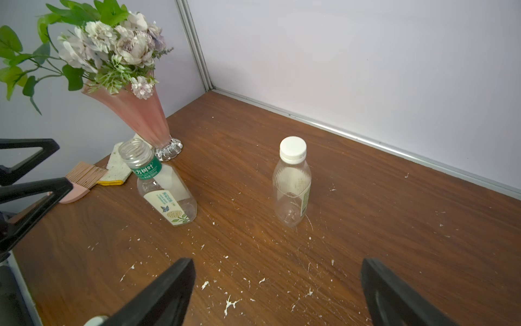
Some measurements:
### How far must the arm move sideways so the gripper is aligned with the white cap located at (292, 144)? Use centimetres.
3 cm right

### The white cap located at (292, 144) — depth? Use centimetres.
28 cm

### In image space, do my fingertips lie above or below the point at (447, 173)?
below

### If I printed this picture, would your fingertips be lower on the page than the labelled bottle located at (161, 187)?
yes

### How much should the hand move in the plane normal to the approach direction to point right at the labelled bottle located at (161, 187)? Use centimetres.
20 cm left, 9 cm down

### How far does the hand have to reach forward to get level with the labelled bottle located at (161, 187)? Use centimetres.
21 cm

